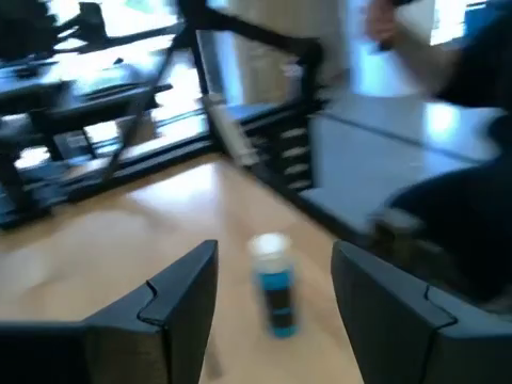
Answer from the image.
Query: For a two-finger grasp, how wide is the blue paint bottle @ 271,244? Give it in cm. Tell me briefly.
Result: A grasp on the blue paint bottle @ 271,244 requires a jaw opening of about 2.8 cm.
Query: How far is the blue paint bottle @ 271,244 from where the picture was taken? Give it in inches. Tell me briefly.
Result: In this image, the depth of the blue paint bottle @ 271,244 is roughly 10.8 in.
